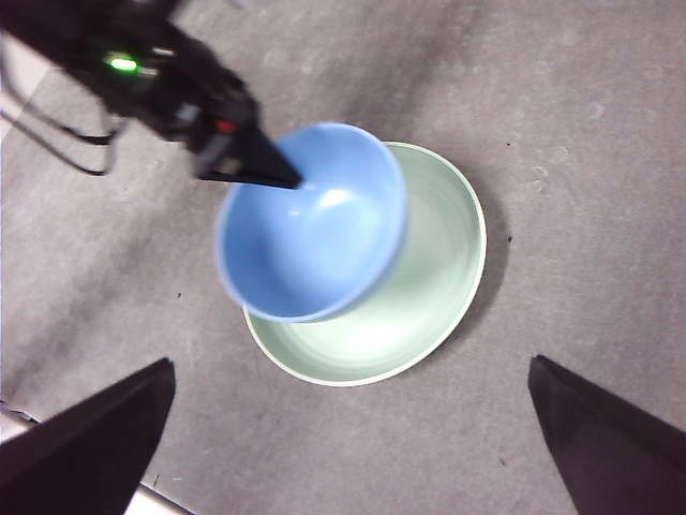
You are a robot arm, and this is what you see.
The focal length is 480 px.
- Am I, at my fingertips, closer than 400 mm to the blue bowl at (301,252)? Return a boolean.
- true
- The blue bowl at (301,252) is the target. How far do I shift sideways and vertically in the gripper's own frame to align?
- left by 39 mm and down by 61 mm
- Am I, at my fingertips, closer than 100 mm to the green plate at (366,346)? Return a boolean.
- false
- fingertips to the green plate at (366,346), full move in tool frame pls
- right by 10 mm, down by 118 mm and forward by 202 mm
